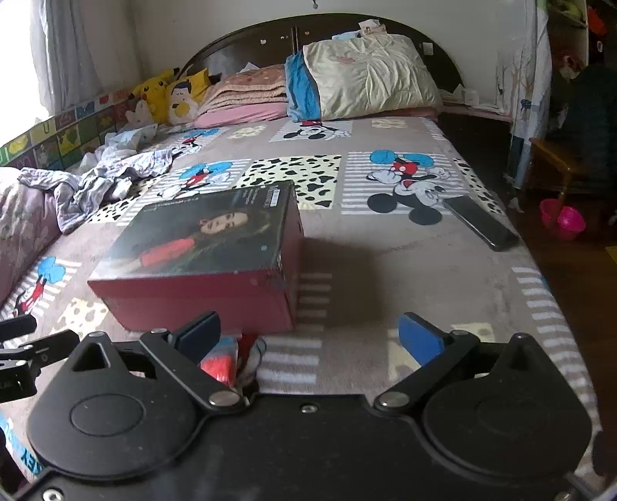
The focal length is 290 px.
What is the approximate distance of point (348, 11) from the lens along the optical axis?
128.5 cm

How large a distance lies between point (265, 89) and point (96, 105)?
1100 millimetres

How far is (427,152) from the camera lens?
767 millimetres

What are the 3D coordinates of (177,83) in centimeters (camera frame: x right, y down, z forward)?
(-87.5, -109.0, 151.4)

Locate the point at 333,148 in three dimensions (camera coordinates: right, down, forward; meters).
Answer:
(0.071, -0.309, 0.843)

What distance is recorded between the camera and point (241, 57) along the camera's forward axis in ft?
4.845

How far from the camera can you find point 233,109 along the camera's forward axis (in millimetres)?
1284

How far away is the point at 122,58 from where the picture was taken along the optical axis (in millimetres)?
1384

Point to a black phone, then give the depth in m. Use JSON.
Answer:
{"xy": [480, 222], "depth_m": 0.467}

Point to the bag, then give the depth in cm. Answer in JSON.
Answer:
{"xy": [227, 360], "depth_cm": 29.4}

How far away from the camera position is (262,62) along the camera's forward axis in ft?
4.842

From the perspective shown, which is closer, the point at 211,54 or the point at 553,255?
the point at 553,255

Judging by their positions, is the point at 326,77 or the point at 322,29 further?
the point at 322,29

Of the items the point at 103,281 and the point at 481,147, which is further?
the point at 481,147

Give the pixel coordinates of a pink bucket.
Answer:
(563, 220)

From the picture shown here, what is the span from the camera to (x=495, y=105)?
1377 mm

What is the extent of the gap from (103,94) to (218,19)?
35.38 inches

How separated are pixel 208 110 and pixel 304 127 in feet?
2.136

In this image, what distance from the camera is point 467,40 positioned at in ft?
4.026

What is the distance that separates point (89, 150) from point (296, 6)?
1.550 meters
